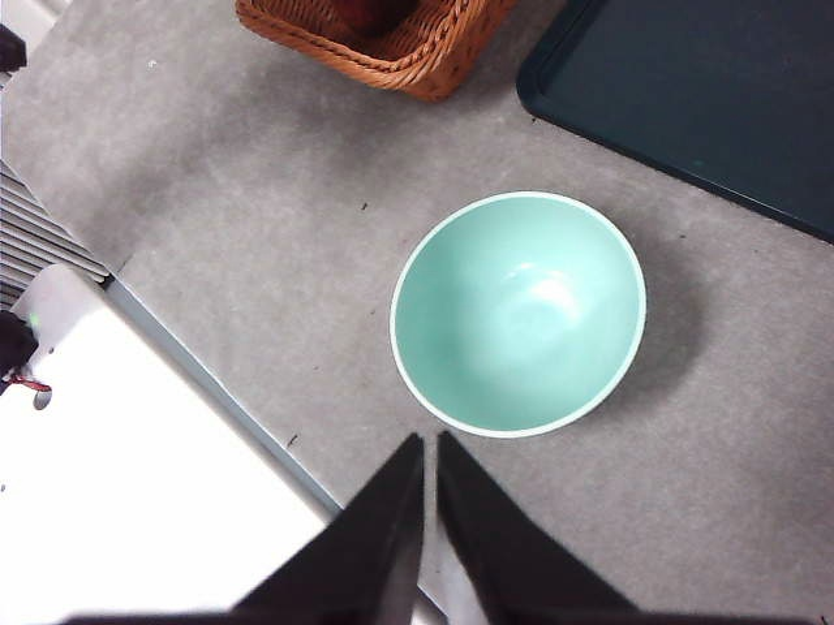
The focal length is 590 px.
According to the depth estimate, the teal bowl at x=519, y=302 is 328 mm from the camera.
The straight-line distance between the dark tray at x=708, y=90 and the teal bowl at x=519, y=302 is 155 mm.
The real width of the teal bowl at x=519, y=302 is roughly 120 mm.
